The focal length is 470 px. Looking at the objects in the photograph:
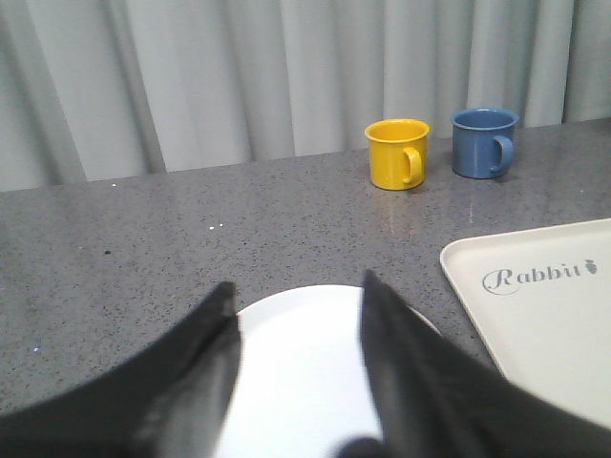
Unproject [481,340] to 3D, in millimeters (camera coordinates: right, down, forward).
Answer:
(130, 98, 350)

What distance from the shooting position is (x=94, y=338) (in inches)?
15.77

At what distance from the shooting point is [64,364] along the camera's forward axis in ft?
1.24

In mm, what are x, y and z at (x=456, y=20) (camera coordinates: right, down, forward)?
(205, -255, 642)

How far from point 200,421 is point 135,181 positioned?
2.137 ft

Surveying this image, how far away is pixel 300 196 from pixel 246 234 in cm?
10.0

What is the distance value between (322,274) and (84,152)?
1.428 ft

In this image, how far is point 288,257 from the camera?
0.47 meters

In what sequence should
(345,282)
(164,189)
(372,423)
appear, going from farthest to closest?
(164,189)
(345,282)
(372,423)

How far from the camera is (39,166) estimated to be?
2.286ft

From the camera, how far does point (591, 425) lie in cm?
6.4

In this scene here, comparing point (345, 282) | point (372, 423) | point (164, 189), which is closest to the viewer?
point (372, 423)

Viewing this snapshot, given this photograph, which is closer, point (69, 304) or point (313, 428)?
point (313, 428)

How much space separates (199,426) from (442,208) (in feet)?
1.57

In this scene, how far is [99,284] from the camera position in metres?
0.47

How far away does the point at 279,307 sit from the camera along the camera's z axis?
1.276 feet

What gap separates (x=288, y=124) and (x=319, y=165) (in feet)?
0.26

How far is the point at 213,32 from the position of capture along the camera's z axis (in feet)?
2.01

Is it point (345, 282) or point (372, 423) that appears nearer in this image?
point (372, 423)

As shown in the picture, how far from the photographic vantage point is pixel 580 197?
1.680ft

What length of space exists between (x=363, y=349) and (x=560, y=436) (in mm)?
57

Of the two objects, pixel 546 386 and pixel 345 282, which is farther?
pixel 345 282

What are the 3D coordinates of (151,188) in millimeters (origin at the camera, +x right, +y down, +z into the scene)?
(-218, -27, 661)
